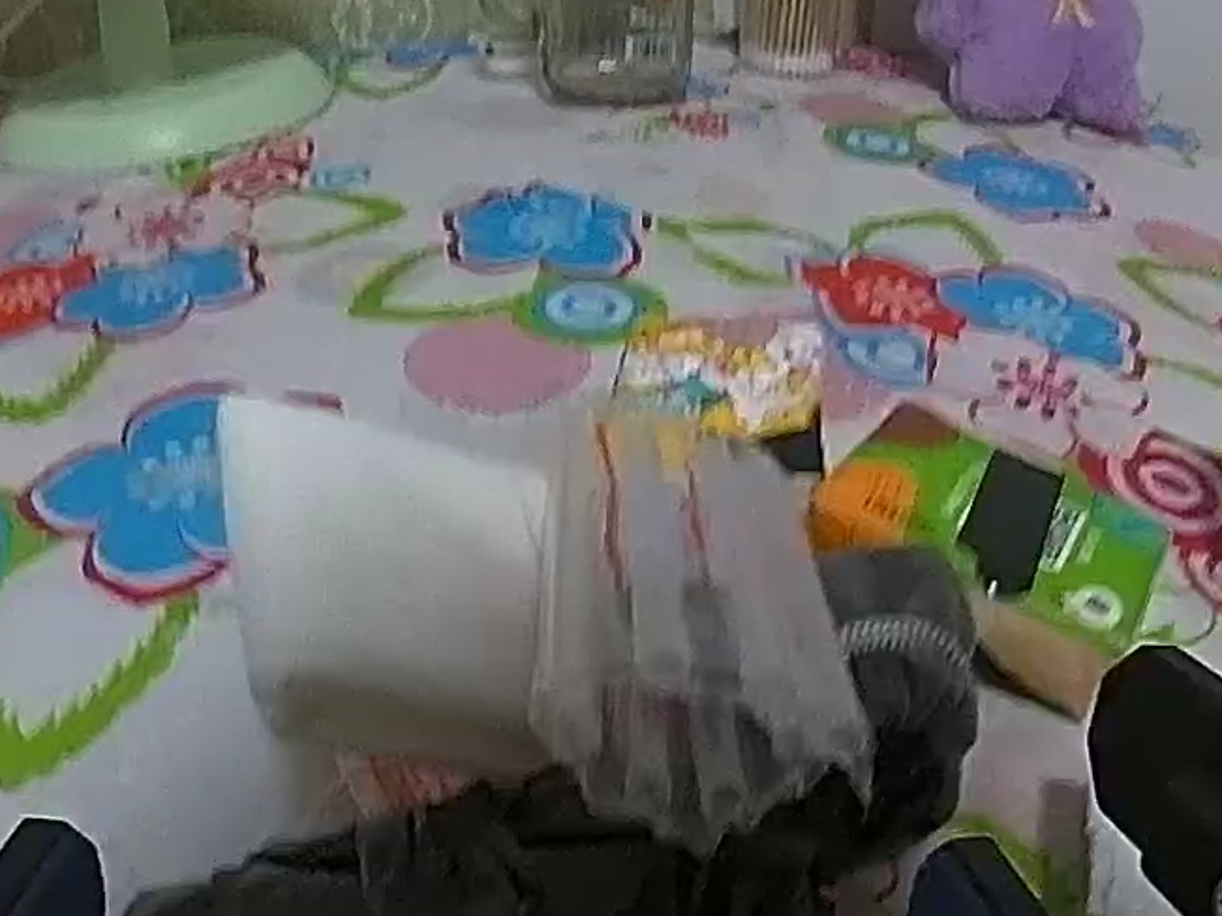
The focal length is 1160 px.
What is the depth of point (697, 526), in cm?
18.1
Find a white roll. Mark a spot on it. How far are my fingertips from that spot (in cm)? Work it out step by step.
Where the fingertips would meet: at (496, 824), depth ≈ 13.1 cm
White roll: at (387, 577), depth ≈ 16.8 cm
Forward = object depth − fingertip depth = 16.8 − 13.1 = 3.7 cm
Right of the fingertips ≈ -1.6 cm
Down from the fingertips ≈ -2.7 cm
Total distance = √(forward² + right² + down²) = √(3.7² + (-1.6)² + (-2.7)²) = 4.9 cm
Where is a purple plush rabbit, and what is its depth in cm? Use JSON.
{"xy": [1023, 2], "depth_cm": 50.1}
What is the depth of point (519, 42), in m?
0.632
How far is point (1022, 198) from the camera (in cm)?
44.1
